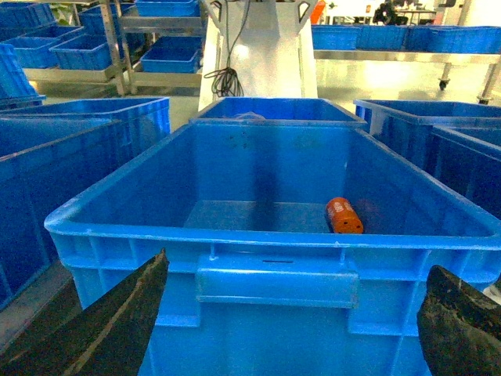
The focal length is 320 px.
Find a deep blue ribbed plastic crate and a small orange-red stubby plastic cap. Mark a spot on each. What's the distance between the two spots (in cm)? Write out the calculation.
Deep blue ribbed plastic crate: pixel (274, 242), depth: about 19.3 cm
Small orange-red stubby plastic cap: pixel (344, 216), depth: about 49.9 cm
Difference across the image: about 12.8 cm
Depth difference = 49.9 - 19.3 = 30.6 cm
Total distance = sqrt(difference across the image^2 + depth difference^2) = sqrt(12.8^2 + 30.6^2) = 33.2 cm
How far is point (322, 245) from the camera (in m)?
0.191
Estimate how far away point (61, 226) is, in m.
0.207
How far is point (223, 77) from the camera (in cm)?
117.0
